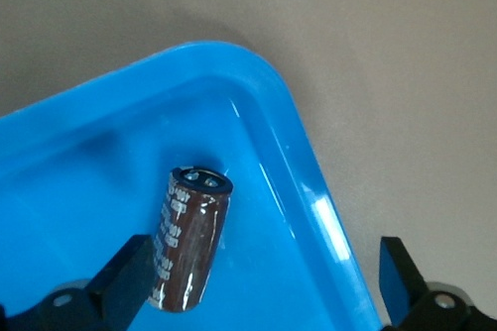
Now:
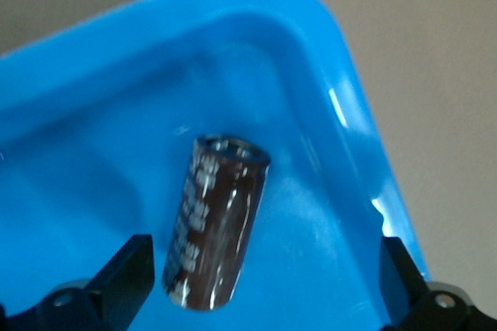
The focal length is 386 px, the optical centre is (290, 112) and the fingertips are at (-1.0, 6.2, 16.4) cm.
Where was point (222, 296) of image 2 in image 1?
[193, 300]
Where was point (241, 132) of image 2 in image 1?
[210, 163]
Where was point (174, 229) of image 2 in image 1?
[153, 244]
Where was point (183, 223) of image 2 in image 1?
[160, 240]
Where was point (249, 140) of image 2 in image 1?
[216, 170]
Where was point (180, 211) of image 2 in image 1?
[158, 229]
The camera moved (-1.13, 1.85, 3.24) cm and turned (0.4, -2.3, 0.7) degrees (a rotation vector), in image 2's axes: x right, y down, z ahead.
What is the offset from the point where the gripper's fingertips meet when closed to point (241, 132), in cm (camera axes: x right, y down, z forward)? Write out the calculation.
Match in image 1: (210, 163)
Lens distortion: small
Corrected for the turn = (210, 163) rotated by (-0.4, 2.3, -0.7) degrees = (227, 166)
Shift in y = 166 - 132 = 34 px
Pixels from centre = 166 - 112 = 54 px
Depth = (focal length * move down - pixels from centre * move ahead) / shift = (386 * 1.85 - 54 * 3.24) / 34 = (714.1 - 174.96) / 34 = 539.14 / 34 = 15.9 cm
Right of the camera = (x - centre x) * depth / focal length = (241 - 290) * 15.9 / 386 = -2.0 cm
Down from the camera = (y - centre y) * depth / focal length = (132 - 112) * 15.9 / 386 = 0.8 cm
From the fingertips = (right, down, depth) - fingertips = (-2.0, 0.8, 15.9) - (-1.0, 6.2, 16.4) = (-1.0, -5.4, -0.5) cm
If I closed now, would that point be between the fingertips? no
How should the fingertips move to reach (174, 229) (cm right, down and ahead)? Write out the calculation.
Match in image 1: (153, 244)
Lens distortion: small
Corrected for the turn = (153, 244) rotated by (-0.4, 2.3, -0.7) degrees = (172, 247)
Shift in y = 247 - 229 = 18 px
Pixels from centre = 247 - 112 = 135 px
Depth = (focal length * move down - pixels from centre * move ahead) / shift = (386 * 1.85 - 135 * 3.24) / 18 = (714.1 - 437.4) / 18 = 276.7 / 18 = 15.4 cm
Right of the camera = (x - centre x) * depth / focal length = (174 - 290) * 15.4 / 386 = -4.6 cm
Down from the camera = (y - centre y) * depth / focal length = (229 - 112) * 15.4 / 386 = 4.7 cm
From the fingertips = (right, down, depth) - fingertips = (-4.6, 4.7, 15.4) - (-1.0, 6.2, 16.4) = (-3.6, -1.5, -1.0) cm
If I closed now, would that point be between the fingertips? maybe
